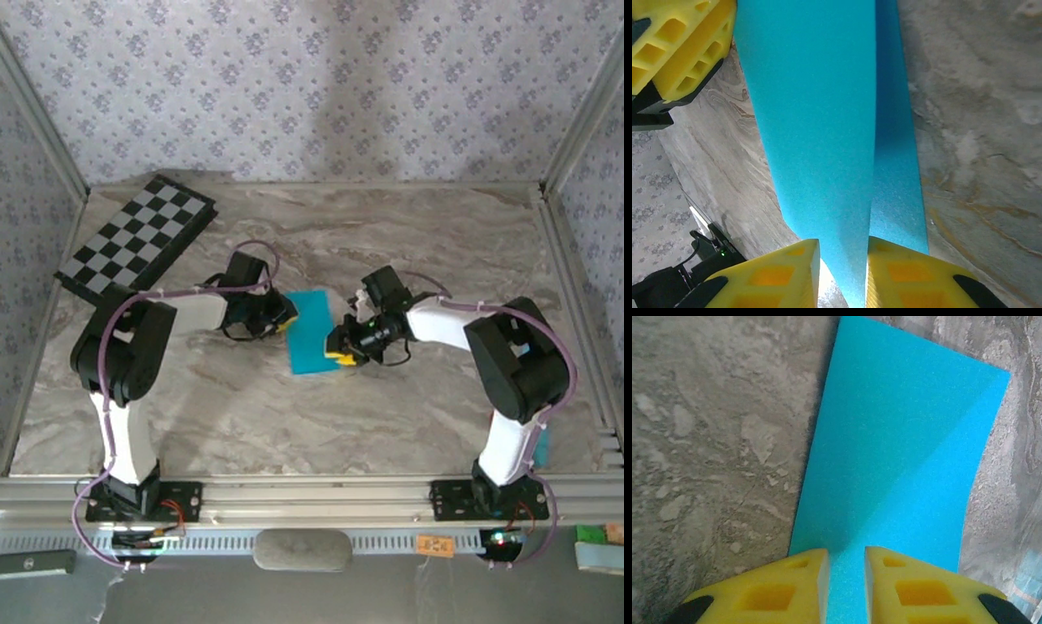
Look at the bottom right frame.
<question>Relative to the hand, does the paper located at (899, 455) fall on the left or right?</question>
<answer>Right</answer>
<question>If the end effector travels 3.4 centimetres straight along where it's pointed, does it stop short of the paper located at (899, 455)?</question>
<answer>Nope</answer>
